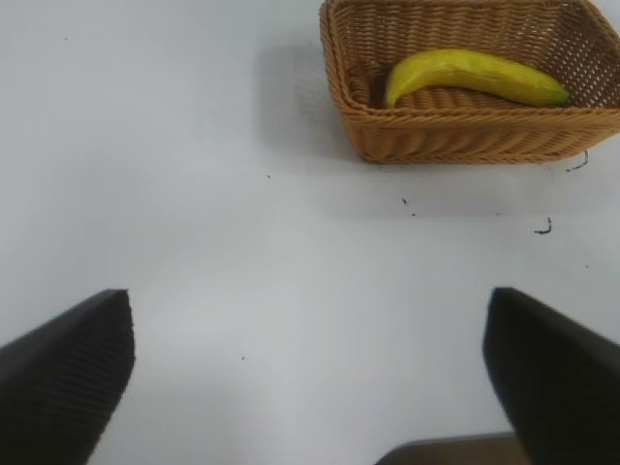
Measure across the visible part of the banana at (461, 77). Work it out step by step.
True size ≈ 13.3 cm
Edge pixels: (388, 78), (549, 76)
Apparent size = √((549 - 388)² + (78 - 76)²) = 161 px
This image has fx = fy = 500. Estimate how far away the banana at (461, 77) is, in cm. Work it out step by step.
Depth = focal length · true size / apparent size = 500 · 13.3 / 161 = 41.3 cm
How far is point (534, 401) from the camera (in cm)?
10.2
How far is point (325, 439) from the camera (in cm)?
27.4
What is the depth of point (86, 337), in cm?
10.2
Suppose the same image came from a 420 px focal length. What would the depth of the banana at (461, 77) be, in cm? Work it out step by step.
Depth = focal length · true size / apparent size = 420 · 13.3 / 161 = 34.7 cm
